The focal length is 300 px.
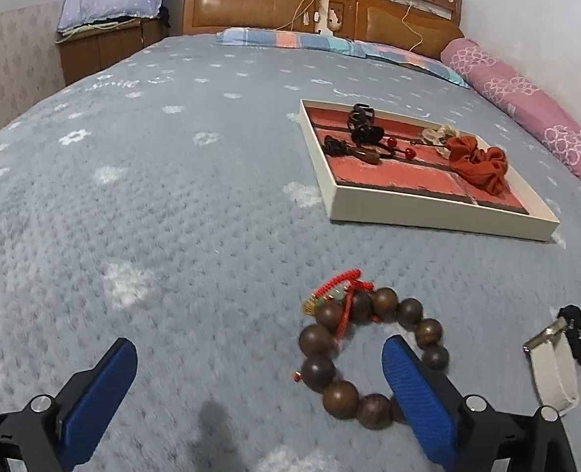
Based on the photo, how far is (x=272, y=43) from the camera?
1202 mm

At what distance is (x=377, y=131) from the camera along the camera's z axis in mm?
387

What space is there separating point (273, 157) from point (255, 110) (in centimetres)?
17.2

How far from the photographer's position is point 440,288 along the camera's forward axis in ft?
0.72

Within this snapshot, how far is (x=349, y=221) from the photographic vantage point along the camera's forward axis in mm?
266

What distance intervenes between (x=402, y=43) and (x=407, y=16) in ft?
0.72

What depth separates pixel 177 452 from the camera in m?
0.11

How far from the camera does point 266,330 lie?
17.5cm

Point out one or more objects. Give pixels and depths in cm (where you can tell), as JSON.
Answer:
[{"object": "grey flower-pattern bedspread", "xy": [110, 213], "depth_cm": 22.9}, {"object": "bedside cabinet", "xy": [101, 45], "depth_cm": 122.8}, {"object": "brown wooden bead bracelet", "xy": [362, 361]}]

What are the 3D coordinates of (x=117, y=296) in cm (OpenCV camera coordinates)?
(-11.1, 3.8, 17.1)

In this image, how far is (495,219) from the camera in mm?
272

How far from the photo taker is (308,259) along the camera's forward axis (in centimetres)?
22.4

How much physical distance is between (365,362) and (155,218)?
0.19 m

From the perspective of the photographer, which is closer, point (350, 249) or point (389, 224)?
point (350, 249)

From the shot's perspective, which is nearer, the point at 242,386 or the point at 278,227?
the point at 242,386

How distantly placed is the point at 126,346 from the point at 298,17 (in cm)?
188.0

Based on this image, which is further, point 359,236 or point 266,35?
point 266,35

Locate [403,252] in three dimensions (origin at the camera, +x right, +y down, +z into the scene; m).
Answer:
(0.095, 0.012, 0.245)
